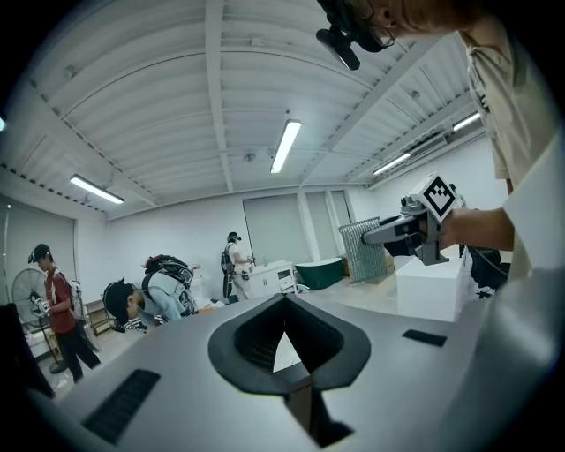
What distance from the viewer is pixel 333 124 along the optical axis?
1.801 metres

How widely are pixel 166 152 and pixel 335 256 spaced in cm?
462.2

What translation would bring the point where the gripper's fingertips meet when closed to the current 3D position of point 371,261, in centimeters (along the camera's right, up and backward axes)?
(17.2, -1.6, -12.4)

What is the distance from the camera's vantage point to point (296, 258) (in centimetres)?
356.6

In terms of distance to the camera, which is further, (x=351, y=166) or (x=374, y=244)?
(x=351, y=166)

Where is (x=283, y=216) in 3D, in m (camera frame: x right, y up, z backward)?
(0.061, 0.295, -3.681)

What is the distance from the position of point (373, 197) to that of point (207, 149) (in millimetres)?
5561

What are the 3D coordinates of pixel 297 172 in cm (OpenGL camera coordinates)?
(40.5, 144.0, -332.9)

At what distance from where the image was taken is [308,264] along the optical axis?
10.569 ft

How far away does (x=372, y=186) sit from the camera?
4.338 metres

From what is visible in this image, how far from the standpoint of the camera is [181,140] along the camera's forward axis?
1433 millimetres

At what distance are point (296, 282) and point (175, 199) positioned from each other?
11.787 ft

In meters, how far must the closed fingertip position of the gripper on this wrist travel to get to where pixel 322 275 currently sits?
3.109

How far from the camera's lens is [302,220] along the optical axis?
3.780m

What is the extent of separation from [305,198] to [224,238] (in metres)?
2.488

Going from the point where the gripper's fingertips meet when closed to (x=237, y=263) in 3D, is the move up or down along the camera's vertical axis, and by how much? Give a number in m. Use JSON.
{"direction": "down", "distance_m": 0.634}

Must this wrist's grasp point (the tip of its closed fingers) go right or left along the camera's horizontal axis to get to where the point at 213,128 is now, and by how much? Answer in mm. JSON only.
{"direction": "left", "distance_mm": 937}

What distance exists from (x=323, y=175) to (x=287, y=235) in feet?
6.767

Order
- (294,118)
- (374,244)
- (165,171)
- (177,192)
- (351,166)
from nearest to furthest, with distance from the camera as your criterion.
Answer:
(374,244)
(294,118)
(165,171)
(177,192)
(351,166)

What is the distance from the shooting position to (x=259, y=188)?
3.290m

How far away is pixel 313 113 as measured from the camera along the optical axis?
1539mm

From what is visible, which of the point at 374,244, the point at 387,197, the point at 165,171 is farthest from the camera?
the point at 387,197

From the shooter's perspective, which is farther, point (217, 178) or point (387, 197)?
point (387, 197)

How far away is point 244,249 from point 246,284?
3.322 ft

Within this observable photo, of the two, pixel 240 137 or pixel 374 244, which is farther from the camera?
pixel 240 137

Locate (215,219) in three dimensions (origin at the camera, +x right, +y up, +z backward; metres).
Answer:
(-1.632, 0.197, -3.101)

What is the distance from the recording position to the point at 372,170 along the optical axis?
3.712m
